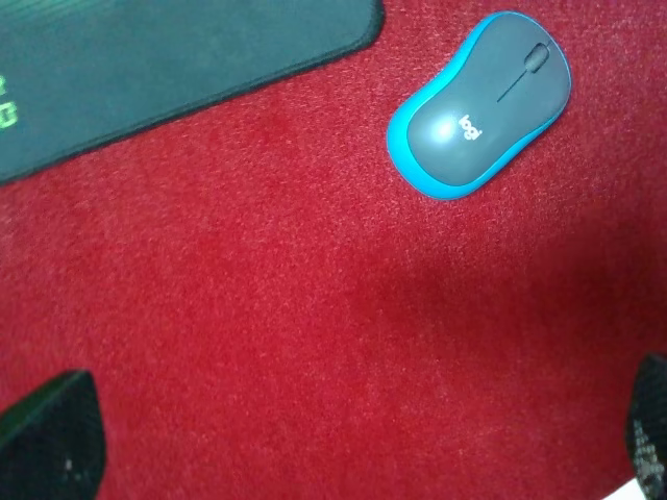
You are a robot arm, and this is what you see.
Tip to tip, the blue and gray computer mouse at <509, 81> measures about 9 centimetres.
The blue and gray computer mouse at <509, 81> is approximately 5 centimetres in width.
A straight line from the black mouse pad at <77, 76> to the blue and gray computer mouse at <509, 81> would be 19 centimetres long.
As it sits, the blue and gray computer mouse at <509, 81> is 4 centimetres tall.
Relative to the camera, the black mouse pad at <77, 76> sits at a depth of 29 centimetres.
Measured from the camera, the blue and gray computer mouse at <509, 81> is 28 centimetres away.
